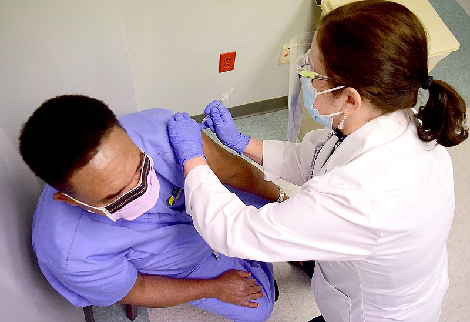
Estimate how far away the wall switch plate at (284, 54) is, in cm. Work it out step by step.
Opposite edges: (284, 45), (283, 63)
Real size ≈ 9.2 cm
Apparent size = √((284 - 283)² + (63 - 45)²) = 18 px
Focal length ≈ 420 px
Depth = focal length · real size / apparent size = 420 · 9.2 / 18 = 214.7 cm
